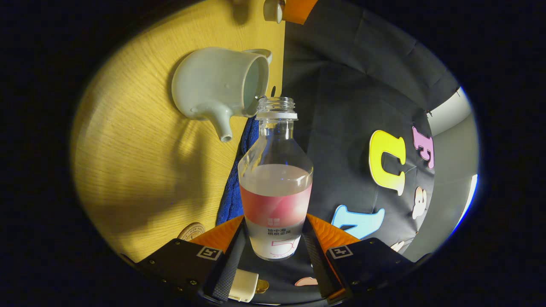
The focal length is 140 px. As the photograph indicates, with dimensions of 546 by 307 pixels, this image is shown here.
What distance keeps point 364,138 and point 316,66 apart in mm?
425

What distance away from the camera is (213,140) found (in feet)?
0.667

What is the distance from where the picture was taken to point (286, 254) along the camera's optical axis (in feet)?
0.377

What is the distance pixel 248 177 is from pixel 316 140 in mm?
477

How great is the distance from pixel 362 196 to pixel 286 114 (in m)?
0.544

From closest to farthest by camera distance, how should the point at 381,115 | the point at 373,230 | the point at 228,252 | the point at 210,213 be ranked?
the point at 228,252 → the point at 210,213 → the point at 373,230 → the point at 381,115

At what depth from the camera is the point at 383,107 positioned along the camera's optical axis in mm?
477

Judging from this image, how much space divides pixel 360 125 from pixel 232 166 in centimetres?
56.3

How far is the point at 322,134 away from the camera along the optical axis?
0.527m

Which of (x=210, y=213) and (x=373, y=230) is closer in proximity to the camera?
(x=210, y=213)

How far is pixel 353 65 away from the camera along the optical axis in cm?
41.9

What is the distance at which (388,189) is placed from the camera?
449 millimetres

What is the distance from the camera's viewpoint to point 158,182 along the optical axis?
4.13 inches

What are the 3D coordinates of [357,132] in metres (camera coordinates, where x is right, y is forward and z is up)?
(0.368, 0.515, 0.120)

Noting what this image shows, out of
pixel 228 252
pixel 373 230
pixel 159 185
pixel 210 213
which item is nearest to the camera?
pixel 228 252

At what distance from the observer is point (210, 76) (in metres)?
0.071

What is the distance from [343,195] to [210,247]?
508 millimetres

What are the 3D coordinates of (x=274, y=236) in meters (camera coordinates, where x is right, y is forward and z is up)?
(0.000, 0.098, -0.076)

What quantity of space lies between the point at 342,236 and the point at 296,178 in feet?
0.231

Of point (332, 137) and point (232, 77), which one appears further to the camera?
point (332, 137)

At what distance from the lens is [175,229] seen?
4.84 inches

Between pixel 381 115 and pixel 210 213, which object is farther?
pixel 381 115

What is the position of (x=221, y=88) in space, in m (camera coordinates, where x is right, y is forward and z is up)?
(-0.035, 0.075, 0.051)
